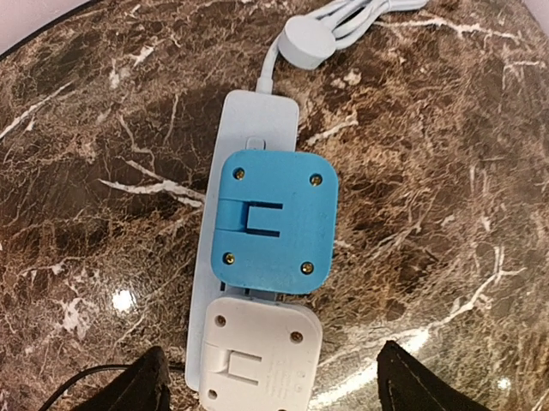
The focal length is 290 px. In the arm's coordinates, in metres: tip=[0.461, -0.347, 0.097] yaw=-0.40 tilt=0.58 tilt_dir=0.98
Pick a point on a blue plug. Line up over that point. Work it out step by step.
Blue plug: at (277, 207)
Spot straight below the gripper: (266, 339)
Offset right in the picture ≈ 0.006 m
Offset up in the picture ≈ 0.059 m
Picture right, in the arm's axes = (cos(yaw), sin(yaw)) = (cos(-0.40), sin(-0.40)) = (0.921, -0.389)
Picture up, in the arm's axes = (-sin(yaw), cos(yaw)) = (0.389, 0.921)
Move = offset right × picture right + offset up × picture up = 0.006 × (0.921, -0.389) + 0.059 × (0.389, 0.921) = (0.028, 0.052) m
New position = tip + move = (0.461, -0.347) + (0.028, 0.052) = (0.489, -0.295) m
Length of the move = √(0.028² + 0.052²) = 0.059 m
Lined up already (within 0.02 m)? 0.059 ≥ 0.02, so no
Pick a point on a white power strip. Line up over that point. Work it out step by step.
White power strip: at (260, 122)
Spot straight below the gripper: (266, 339)
Offset right in the picture ≈ 0.001 m
Offset up in the picture ≈ 0.110 m
Picture right, in the arm's axes = (cos(yaw), sin(yaw)) = (cos(-0.40), sin(-0.40)) = (0.921, -0.389)
Picture up, in the arm's axes = (-sin(yaw), cos(yaw)) = (0.389, 0.921)
Move = offset right × picture right + offset up × picture up = 0.001 × (0.921, -0.389) + 0.110 × (0.389, 0.921) = (0.044, 0.101) m
New position = tip + move = (0.461, -0.347) + (0.044, 0.101) = (0.505, -0.246) m
Length of the move = √(0.044² + 0.101²) = 0.110 m
Lined up already (within 0.02 m)? 0.110 ≥ 0.02, so no
